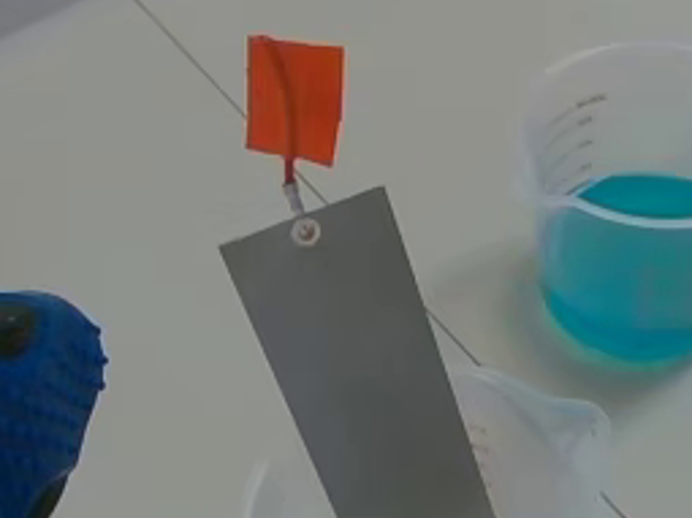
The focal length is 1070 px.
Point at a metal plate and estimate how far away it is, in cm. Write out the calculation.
Pixel: (335, 299)
Edge pixels: (306, 447), (451, 392)
Size in pixels = √((451 - 306)² + (447 - 392)²) = 155 px
Real size ≈ 4.2 cm
Distance from the camera = focal length · real size / size in pixels = 1070 · 4.2 / 155 = 29.0 cm
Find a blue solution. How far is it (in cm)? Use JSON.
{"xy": [636, 291], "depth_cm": 36.2}
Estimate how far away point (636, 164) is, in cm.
41.2
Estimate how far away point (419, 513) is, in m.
0.306
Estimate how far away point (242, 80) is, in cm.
51.1
